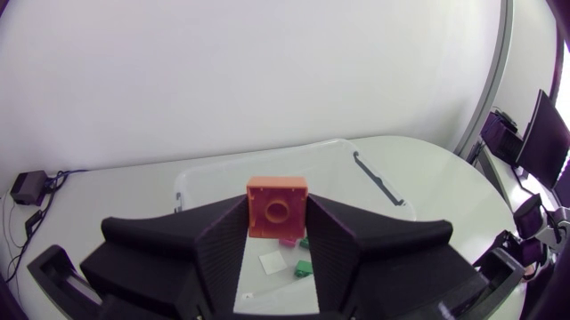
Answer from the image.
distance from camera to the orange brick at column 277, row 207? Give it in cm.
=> It's about 10.1 cm away.
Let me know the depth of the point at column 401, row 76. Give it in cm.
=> I'd say 57.7 cm.
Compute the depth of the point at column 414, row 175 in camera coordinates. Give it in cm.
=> Its depth is about 52.9 cm.
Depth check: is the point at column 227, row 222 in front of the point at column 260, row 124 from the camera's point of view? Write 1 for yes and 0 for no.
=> 1
